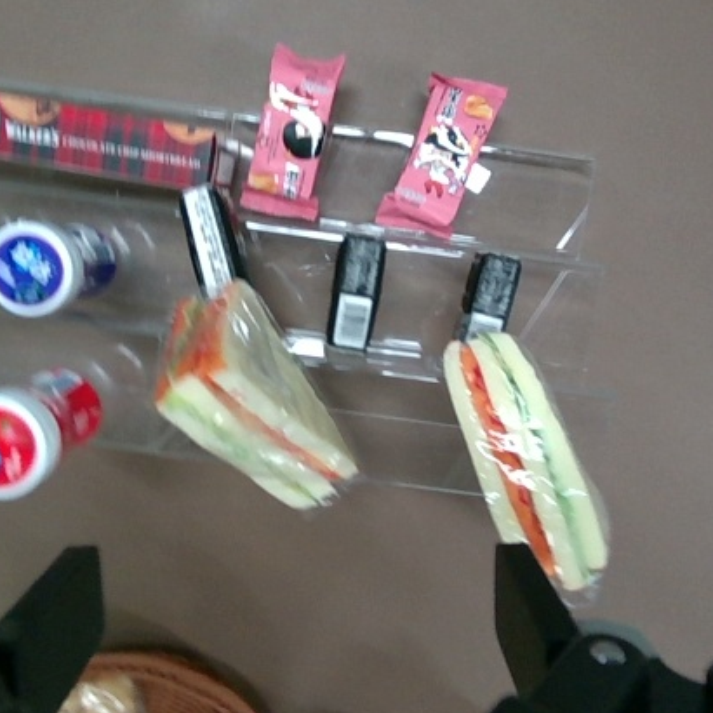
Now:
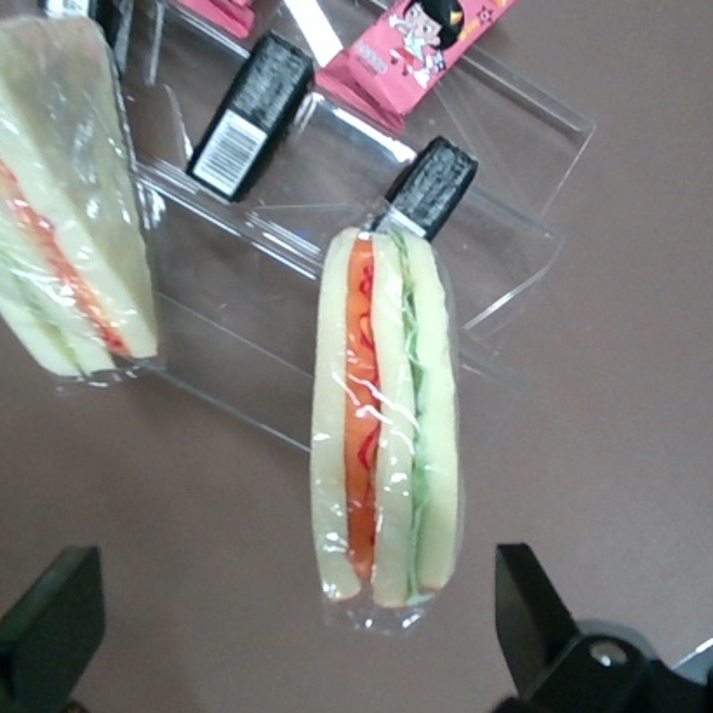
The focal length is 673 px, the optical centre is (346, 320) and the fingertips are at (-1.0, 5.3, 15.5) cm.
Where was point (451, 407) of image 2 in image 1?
[567, 447]
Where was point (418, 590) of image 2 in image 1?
[589, 573]
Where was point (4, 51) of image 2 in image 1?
[235, 357]
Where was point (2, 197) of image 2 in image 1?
[254, 429]
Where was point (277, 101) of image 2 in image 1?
[370, 276]
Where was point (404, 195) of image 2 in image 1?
[478, 301]
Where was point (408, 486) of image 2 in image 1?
[559, 509]
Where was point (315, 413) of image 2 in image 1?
[480, 479]
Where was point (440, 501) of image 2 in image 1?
[583, 511]
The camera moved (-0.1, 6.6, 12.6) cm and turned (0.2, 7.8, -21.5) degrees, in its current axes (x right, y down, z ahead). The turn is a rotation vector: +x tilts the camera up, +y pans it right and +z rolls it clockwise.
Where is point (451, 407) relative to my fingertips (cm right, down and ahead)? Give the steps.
Match in image 1: (567, 447)
Lens distortion: small
Without the rotation = (567, 447) rotated by (-0.2, -7.8, 21.5) degrees = (412, 499)
Shift in y = 499 - 407 = 92 px
Pixels from centre = 499 - 320 = 179 px
Depth = (focal length * move down - pixels from centre * move ahead) / shift = (673 * 6.6 - 179 * 12.6) / 92 = (4441.8 - 2255.4) / 92 = 2186.4 / 92 = 23.8 cm
Right of the camera = (x - centre x) * depth / focal length = (451 - 346) * 23.8 / 673 = 3.7 cm
Down from the camera = (y - centre y) * depth / focal length = (407 - 320) * 23.8 / 673 = 3.1 cm
From the fingertips = (right, down, depth) - fingertips = (3.7, 3.1, 23.8) - (-1.0, 5.3, 15.5) = (4.7, -2.2, 8.3) cm
Between the fingers? no
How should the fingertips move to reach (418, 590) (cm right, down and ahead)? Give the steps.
Match in image 1: (589, 573)
Lens distortion: small, but the point shifts too little to triangulate reliably
Estimated depth ~ 21.3 cm
Right of the camera = (x - centre x) * depth / focal length = (418 - 346) * 21.3 / 673 = 2.3 cm
Down from the camera = (y - centre y) * depth / focal length = (590 - 320) * 21.3 / 673 = 8.5 cm
From the fingertips = (right, down, depth) - fingertips = (2.3, 8.5, 21.3) - (-1.0, 5.3, 15.5) = (3.3, 3.2, 5.8) cm
Between the fingers? no
